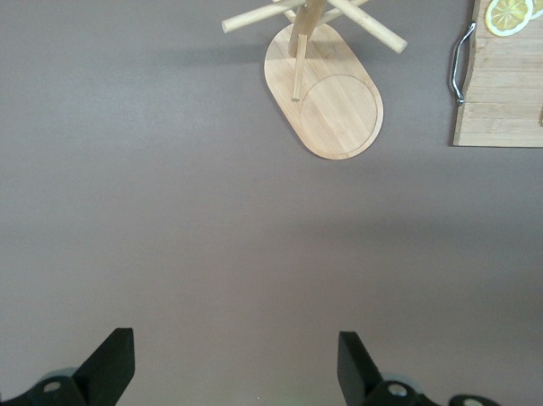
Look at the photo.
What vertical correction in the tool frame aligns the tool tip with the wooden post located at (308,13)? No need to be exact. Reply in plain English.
The up/down offset of the wooden post located at (308,13) from the tool axis, in the gripper's own frame, is 24 cm up.
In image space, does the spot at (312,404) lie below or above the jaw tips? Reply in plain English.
The spot at (312,404) appears below the jaw tips in the camera image.
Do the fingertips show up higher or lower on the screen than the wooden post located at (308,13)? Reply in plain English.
In the 2D image, the fingertips appear lower than the wooden post located at (308,13).
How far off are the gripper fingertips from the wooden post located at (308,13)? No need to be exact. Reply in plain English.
The distance from the fingertips to the wooden post located at (308,13) is 31 cm.
